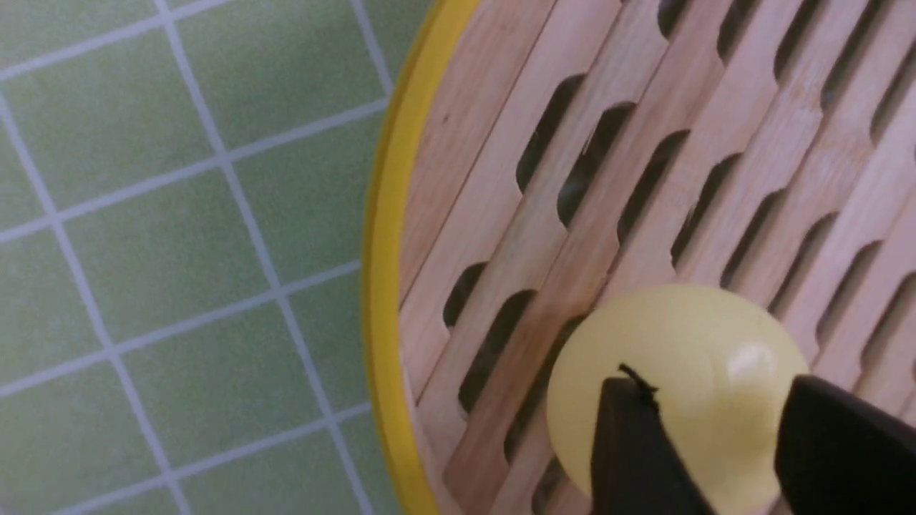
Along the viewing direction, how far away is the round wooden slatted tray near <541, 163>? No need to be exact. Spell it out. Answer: Fifteen centimetres.
